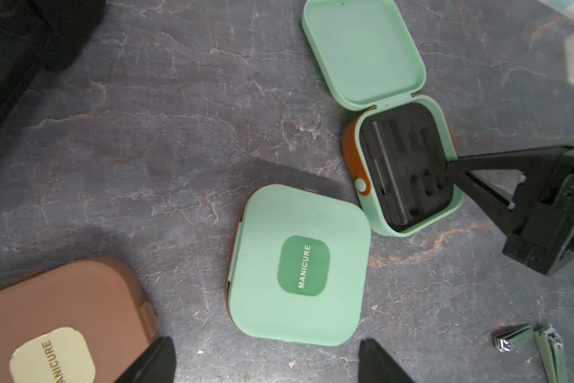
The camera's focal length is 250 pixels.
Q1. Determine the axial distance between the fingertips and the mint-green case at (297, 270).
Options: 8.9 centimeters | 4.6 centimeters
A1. 8.9 centimeters

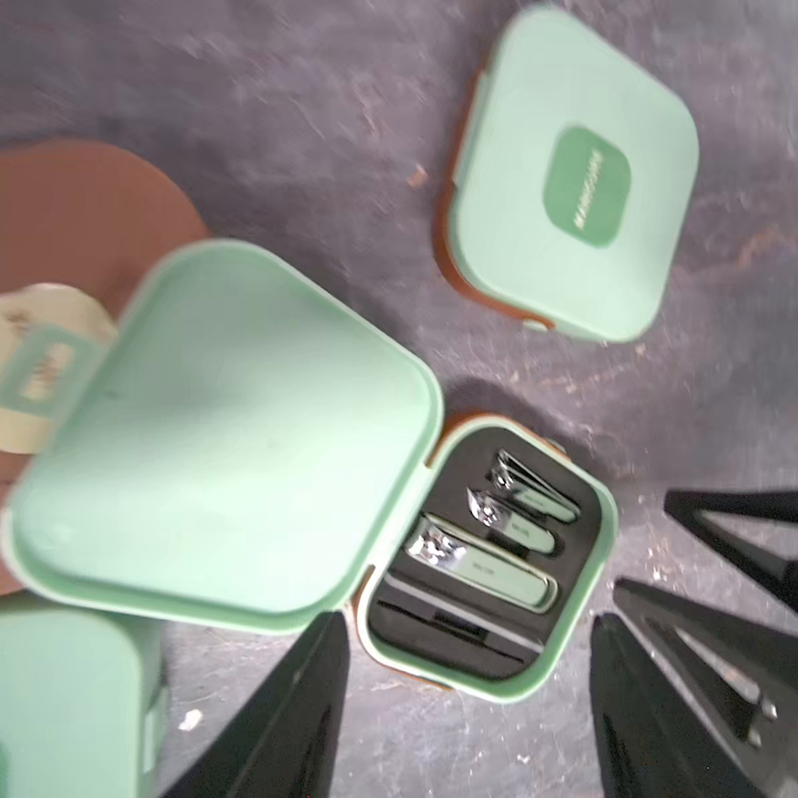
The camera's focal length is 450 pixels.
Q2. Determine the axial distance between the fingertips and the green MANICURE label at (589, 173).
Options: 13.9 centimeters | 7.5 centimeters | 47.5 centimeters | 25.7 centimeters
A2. 13.9 centimeters

